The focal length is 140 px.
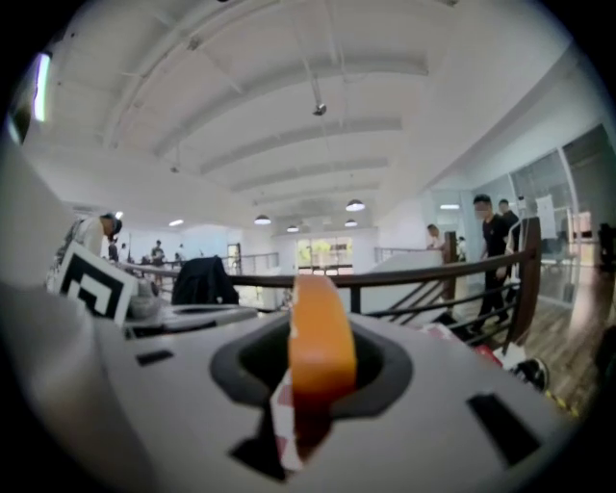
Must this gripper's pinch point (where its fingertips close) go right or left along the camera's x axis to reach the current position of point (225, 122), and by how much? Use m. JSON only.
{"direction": "left", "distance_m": 1.715}

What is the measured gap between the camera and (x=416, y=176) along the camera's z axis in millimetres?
2407

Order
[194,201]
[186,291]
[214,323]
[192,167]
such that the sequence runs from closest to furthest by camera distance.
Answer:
[214,323] < [186,291] < [192,167] < [194,201]

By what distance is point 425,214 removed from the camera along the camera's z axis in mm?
2663

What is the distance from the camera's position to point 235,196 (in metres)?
5.256

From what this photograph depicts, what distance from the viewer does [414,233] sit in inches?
122.86

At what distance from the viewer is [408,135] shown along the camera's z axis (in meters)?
2.240

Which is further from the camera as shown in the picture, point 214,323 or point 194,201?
point 194,201

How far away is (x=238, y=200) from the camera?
5439 millimetres

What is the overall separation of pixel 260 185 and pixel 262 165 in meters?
0.884

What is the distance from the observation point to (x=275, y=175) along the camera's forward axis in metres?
4.471

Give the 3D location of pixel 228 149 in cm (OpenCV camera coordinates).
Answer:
(-209.1, -241.7, 303.6)

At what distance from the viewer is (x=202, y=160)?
317.8cm

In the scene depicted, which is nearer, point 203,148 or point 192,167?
point 203,148

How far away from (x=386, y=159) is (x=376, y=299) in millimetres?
3878

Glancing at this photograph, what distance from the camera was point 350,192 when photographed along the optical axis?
516.3 centimetres

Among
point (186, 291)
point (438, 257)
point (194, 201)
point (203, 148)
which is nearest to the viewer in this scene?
point (186, 291)

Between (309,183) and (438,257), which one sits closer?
(438,257)

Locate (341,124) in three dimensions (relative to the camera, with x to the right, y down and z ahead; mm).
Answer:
(656, -2549, 2544)

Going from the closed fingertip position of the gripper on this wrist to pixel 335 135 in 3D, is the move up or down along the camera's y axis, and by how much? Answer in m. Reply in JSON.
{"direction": "up", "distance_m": 2.429}

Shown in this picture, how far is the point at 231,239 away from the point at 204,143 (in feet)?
12.679

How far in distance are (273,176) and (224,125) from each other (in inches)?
91.04

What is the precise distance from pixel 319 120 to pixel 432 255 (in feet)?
10.831

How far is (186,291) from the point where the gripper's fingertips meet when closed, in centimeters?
93.5

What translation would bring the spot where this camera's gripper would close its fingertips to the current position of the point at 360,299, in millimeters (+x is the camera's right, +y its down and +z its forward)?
(267, 237, 597)

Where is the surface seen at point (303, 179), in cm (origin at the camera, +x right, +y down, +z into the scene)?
(-22.5, -216.1, 460.4)

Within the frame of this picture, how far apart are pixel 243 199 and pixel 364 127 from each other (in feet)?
16.289
